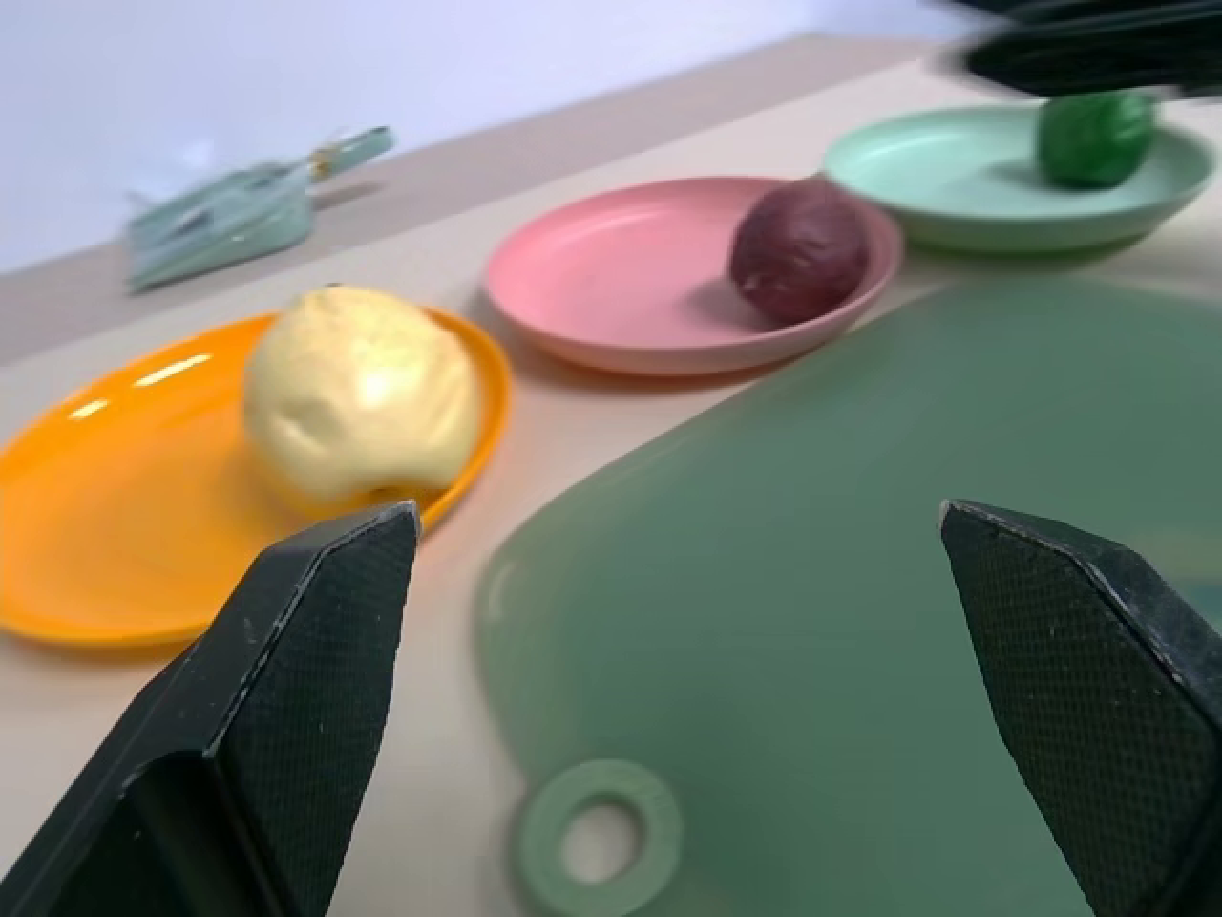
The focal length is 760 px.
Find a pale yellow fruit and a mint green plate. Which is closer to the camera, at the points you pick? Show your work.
Pale yellow fruit: at (363, 402), depth ≈ 22.5 cm
Mint green plate: at (951, 170), depth ≈ 45.0 cm
Depths: 22.5 < 45.0
Answer: pale yellow fruit
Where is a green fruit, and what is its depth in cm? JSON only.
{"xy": [1096, 138], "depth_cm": 38.6}
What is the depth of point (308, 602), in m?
0.069
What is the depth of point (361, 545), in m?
0.083
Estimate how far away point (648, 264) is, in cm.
39.6
